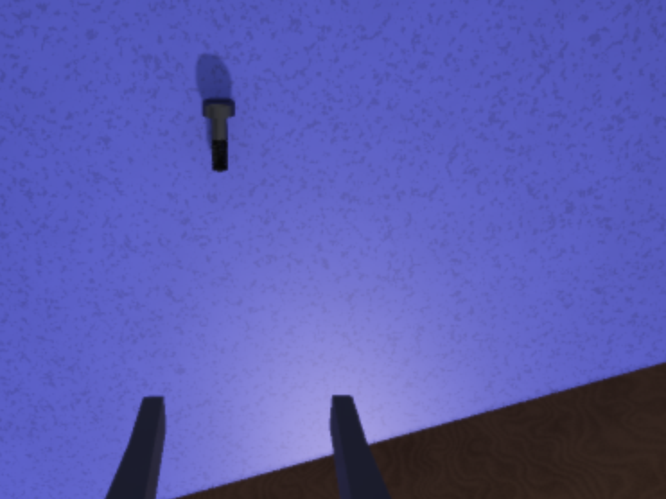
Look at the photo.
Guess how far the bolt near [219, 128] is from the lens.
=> ~41.0 centimetres
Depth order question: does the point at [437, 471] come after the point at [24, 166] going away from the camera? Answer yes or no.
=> yes
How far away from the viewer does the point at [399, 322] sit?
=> ~51.9 centimetres
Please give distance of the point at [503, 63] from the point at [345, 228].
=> ~15.8 centimetres
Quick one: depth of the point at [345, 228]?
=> ~47.4 centimetres
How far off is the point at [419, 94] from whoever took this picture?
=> ~43.5 centimetres
